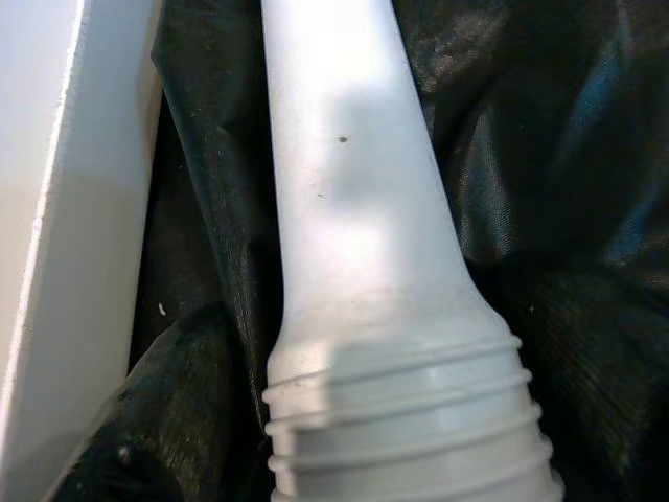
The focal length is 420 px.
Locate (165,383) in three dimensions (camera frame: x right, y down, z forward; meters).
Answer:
(-0.026, 0.021, 0.065)

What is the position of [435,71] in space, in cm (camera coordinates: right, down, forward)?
(2.5, -4.3, 10.3)

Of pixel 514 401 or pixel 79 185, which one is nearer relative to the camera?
pixel 514 401

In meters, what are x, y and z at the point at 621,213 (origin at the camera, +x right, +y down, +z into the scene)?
(0.062, -0.007, 0.091)

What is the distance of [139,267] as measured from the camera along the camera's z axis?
107mm

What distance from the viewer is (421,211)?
0.078 meters

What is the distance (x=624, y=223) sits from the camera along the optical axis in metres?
0.090

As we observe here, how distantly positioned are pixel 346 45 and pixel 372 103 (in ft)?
0.053

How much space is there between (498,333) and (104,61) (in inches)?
4.19

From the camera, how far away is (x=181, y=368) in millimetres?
68

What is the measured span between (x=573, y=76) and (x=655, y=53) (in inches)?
0.76

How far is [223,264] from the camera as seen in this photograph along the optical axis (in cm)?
9.0

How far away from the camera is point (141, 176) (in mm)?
110

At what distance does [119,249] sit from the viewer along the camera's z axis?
99mm

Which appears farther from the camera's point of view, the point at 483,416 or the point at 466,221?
the point at 466,221

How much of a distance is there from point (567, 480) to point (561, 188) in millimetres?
59

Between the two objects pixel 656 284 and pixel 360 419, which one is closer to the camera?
pixel 360 419

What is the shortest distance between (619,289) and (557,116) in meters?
0.047

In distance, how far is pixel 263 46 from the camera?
106 millimetres

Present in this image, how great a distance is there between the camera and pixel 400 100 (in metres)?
0.088

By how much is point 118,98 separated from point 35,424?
3.03 inches
